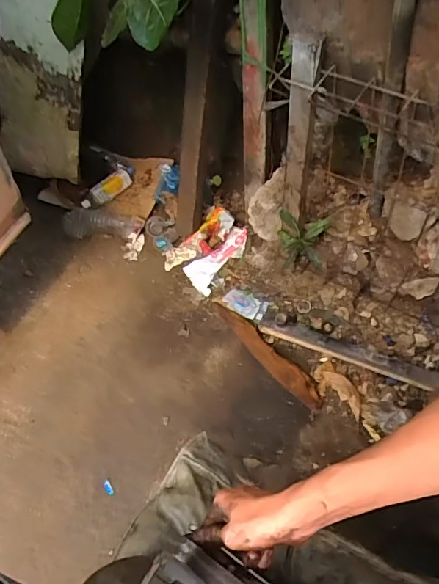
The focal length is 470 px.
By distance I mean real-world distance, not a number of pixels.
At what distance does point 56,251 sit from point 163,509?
1.170 meters

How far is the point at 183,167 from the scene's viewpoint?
59.84 inches

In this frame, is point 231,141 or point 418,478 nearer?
point 418,478

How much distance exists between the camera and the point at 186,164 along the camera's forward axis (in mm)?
1495

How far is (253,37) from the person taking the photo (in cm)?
107.4

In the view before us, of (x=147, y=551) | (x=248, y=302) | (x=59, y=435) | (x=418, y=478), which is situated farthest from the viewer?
(x=248, y=302)

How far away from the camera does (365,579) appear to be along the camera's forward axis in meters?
0.581

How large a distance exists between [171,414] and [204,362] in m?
0.176

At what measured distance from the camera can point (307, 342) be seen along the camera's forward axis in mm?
1301

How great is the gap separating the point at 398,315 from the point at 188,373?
612mm

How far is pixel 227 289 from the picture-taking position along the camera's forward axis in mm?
1481

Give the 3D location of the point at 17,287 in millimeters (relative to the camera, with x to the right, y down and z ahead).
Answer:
(-662, -12, 1540)

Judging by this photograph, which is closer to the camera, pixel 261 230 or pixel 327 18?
pixel 327 18

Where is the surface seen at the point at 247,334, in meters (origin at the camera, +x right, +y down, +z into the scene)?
(0.079, 0.124, 1.345)

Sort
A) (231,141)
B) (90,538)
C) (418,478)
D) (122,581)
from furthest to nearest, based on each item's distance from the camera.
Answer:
(231,141)
(90,538)
(122,581)
(418,478)

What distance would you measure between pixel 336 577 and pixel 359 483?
265mm

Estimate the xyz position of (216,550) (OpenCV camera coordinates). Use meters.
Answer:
(-0.003, 0.267, 0.478)

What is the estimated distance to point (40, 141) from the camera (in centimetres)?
163.8

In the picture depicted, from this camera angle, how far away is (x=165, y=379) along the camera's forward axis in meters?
1.333

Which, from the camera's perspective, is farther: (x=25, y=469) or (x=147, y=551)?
(x=25, y=469)

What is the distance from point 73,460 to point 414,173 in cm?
114.9

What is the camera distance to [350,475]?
40.6 cm

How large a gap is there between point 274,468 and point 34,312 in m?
0.879
